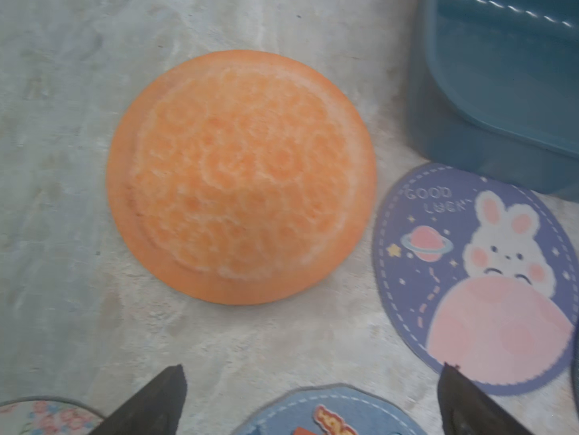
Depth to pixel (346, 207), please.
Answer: 21 cm
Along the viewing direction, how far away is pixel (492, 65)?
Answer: 26 cm
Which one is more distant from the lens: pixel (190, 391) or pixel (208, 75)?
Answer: pixel (208, 75)
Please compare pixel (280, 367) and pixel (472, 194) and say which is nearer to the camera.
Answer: pixel (280, 367)
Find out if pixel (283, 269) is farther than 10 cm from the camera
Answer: yes
